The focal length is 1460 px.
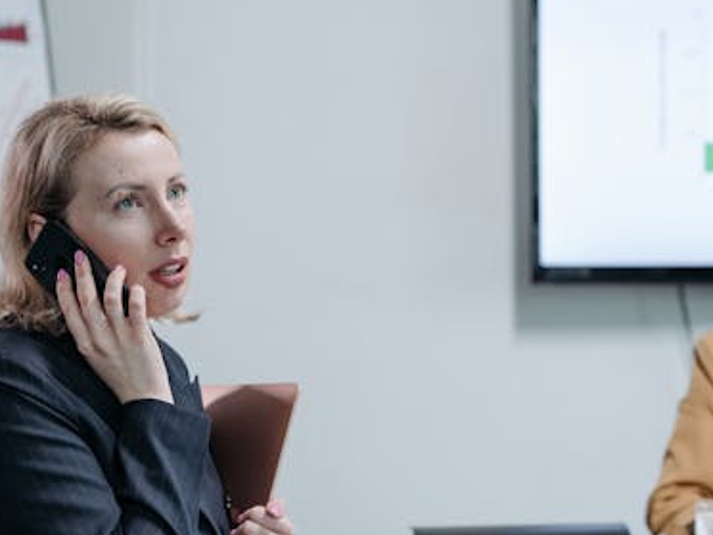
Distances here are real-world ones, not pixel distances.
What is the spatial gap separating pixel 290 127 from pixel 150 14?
1.40 ft

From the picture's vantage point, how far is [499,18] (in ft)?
11.4

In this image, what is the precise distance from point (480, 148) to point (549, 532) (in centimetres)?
127

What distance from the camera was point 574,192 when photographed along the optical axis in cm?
344

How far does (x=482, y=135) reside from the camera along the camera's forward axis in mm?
3487

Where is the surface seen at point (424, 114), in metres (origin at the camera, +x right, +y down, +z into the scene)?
(0.16, -0.37, 3.48)

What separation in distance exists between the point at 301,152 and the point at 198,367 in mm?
562

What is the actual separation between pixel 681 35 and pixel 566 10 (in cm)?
28

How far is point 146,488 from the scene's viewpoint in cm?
165

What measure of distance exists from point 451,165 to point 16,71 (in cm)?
104

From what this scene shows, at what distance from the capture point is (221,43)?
3.45m

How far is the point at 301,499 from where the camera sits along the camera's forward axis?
346 centimetres

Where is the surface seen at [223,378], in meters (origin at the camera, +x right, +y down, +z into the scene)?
(-0.31, 0.26, 3.45)

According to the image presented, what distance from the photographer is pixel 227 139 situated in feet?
11.3

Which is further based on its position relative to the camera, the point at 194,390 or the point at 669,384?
the point at 669,384

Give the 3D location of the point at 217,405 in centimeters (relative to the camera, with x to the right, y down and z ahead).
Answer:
(-19, 18, 196)

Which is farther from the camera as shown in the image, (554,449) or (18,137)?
(554,449)

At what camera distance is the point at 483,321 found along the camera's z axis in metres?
3.49

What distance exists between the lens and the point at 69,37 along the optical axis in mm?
3404

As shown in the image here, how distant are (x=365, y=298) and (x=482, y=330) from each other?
0.95 ft

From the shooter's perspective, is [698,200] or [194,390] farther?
[698,200]
